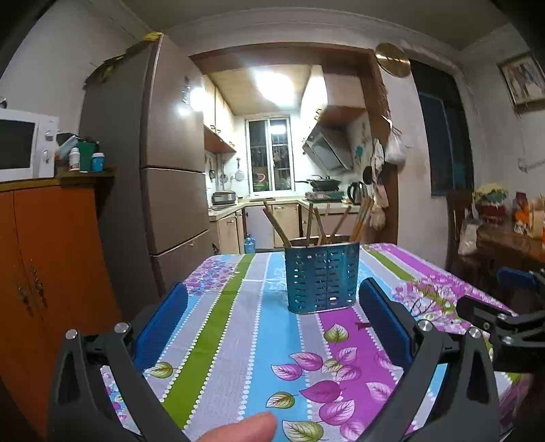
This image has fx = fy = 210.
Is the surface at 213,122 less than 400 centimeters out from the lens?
Yes.
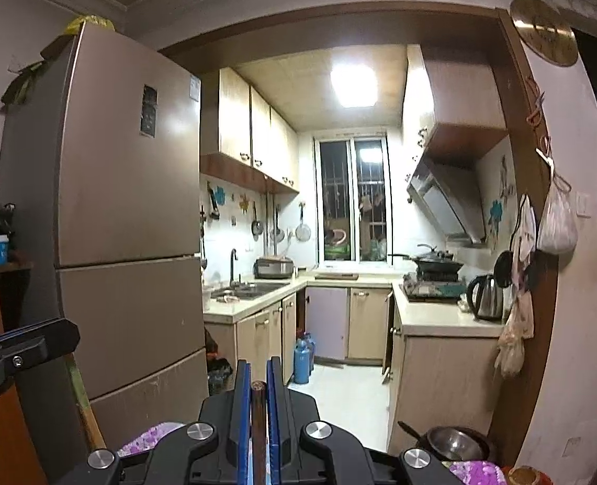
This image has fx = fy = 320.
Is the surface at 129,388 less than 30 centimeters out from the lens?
No.
